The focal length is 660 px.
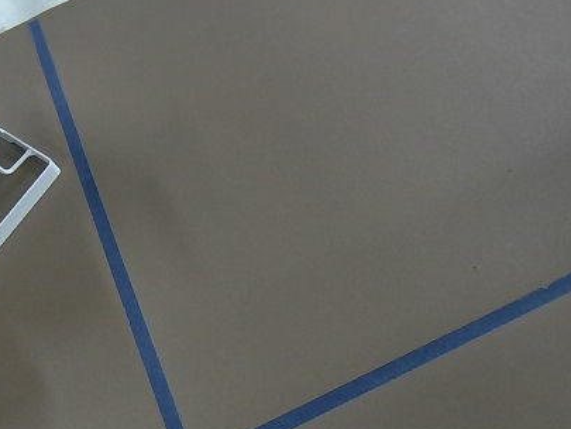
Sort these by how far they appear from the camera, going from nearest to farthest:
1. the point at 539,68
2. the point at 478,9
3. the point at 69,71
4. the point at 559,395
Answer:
the point at 559,395 < the point at 539,68 < the point at 478,9 < the point at 69,71

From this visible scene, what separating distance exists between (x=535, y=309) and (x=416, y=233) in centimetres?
8.4

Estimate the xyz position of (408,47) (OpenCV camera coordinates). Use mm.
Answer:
(89, -121, 481)

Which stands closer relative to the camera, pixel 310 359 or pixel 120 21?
pixel 310 359

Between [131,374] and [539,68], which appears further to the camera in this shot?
[539,68]

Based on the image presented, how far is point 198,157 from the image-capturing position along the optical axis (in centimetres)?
47.0

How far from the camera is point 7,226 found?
46.2cm

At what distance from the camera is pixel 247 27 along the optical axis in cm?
51.6

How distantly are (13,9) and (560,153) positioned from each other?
589 millimetres

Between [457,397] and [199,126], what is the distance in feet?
0.847

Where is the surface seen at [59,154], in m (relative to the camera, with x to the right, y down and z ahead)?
(-0.169, -0.045, 0.491)

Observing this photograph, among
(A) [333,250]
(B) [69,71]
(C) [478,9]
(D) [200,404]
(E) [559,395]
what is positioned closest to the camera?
(E) [559,395]

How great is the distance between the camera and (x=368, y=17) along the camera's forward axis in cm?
50.0

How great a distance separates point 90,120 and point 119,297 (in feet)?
0.486

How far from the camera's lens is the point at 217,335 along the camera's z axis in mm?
409

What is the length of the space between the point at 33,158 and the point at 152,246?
123 mm

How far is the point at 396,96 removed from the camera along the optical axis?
465 mm

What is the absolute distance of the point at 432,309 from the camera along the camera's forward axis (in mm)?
394

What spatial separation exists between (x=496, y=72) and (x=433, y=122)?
58mm

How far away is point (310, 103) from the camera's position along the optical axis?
0.475 meters

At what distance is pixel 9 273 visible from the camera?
45.4cm

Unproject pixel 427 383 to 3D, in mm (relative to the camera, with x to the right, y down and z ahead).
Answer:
(82, 97, 376)

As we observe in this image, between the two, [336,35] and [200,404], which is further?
[336,35]
